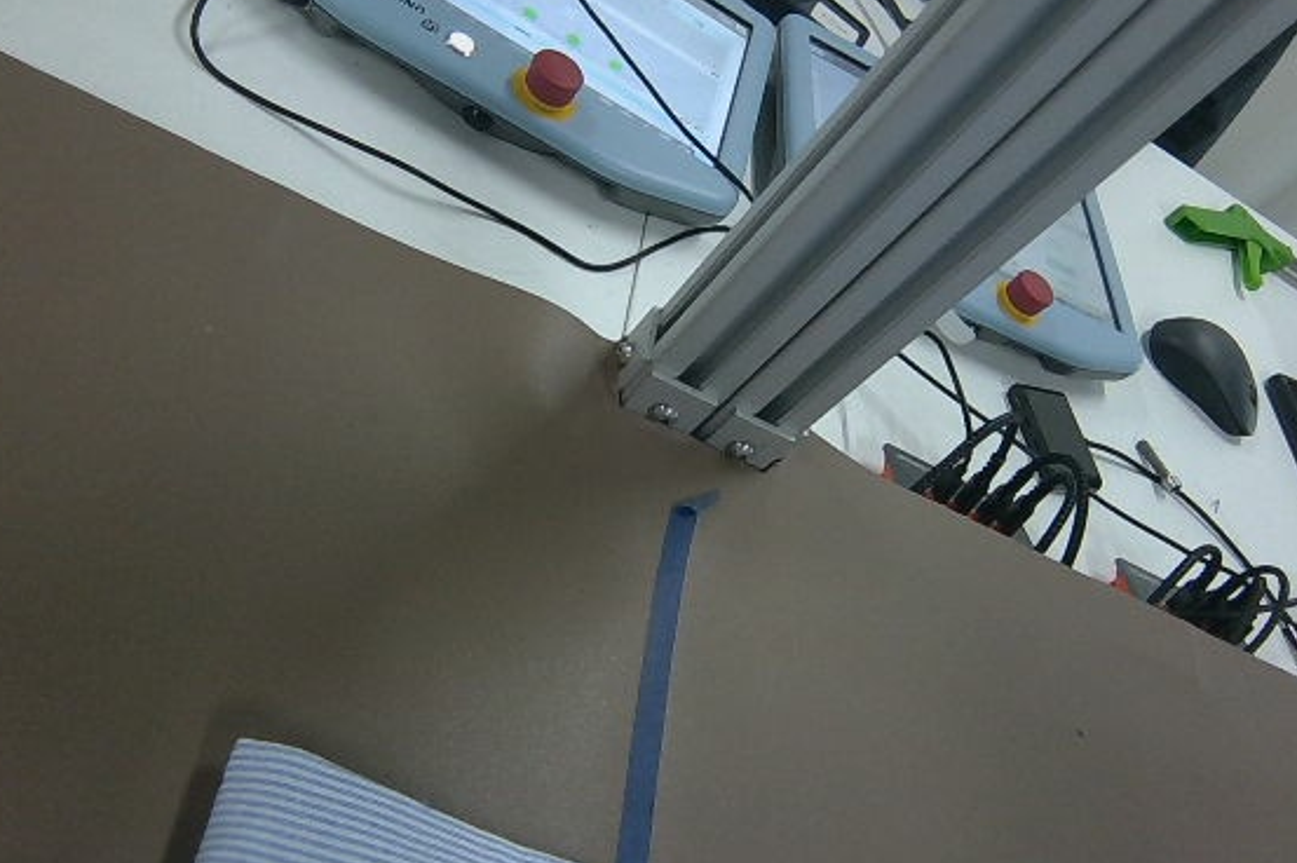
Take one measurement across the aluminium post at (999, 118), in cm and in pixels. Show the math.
Actual span ≈ 6.4 cm
Edges: (917, 22), (1070, 202)
Span in the image = √((1070 − 917)² + (202 − 22)²) = 236 px
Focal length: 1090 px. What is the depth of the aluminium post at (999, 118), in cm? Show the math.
Depth = focal length × actual span / span in the image = 1090 × 6.4 / 236 = 29.6 cm
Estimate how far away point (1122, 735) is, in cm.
43.3
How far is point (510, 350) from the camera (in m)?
0.374
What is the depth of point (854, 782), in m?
0.355
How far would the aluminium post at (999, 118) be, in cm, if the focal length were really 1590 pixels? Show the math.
Depth = focal length × actual span / span in the image = 1590 × 6.4 / 236 = 43.1 cm
